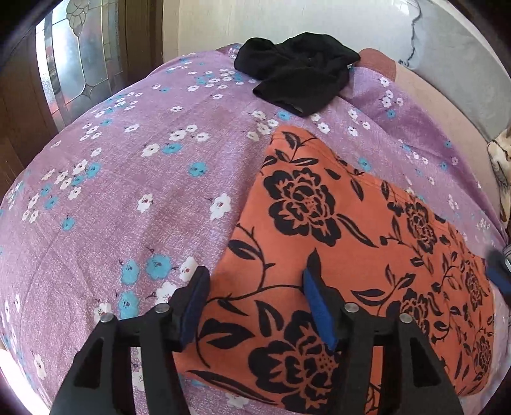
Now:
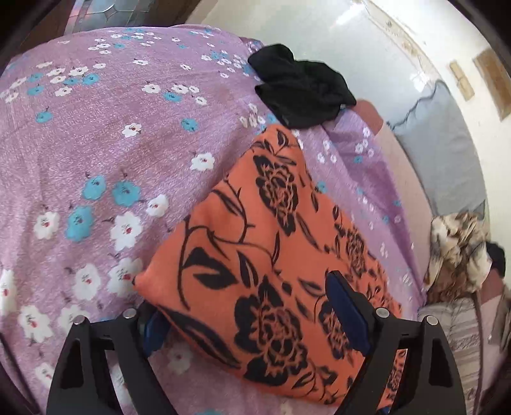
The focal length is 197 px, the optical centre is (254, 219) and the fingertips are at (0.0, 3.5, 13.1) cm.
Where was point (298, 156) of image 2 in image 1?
[319, 149]
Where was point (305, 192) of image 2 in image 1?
[342, 183]
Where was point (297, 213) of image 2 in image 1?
[338, 214]
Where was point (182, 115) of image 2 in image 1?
[187, 163]
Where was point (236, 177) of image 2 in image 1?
[247, 216]
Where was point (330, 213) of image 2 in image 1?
[379, 193]
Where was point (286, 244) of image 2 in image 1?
[331, 258]
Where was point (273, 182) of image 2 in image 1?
[296, 195]
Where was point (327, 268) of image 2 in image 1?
[387, 263]
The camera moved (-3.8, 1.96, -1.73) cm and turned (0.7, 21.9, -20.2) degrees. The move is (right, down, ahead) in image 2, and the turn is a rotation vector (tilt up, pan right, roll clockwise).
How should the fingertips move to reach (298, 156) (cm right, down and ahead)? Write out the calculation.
Same point in image 1: (319, 149)
Lens distortion: too large to triangulate
Estimated depth ≈ 23.0 cm
Right of the camera ≈ 5.4 cm
Down from the camera ≈ -7.8 cm
Offset = (right, down, depth) − fingertips = (5.4, -7.8, 23.0) − (0.0, 3.5, 13.1) = (5.4, -11.3, 9.9) cm
Would the fingertips close on that exact spot? no
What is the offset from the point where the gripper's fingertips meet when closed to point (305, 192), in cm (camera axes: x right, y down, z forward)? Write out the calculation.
Same point in image 1: (342, 183)
Lens distortion: too large to triangulate
Estimated depth ≈ 22.1 cm
Right of the camera ≈ 5.9 cm
Down from the camera ≈ -3.2 cm
Offset = (right, down, depth) − fingertips = (5.9, -3.2, 22.1) − (0.0, 3.5, 13.1) = (5.9, -6.7, 9.0) cm
Would the fingertips close on that exact spot? no
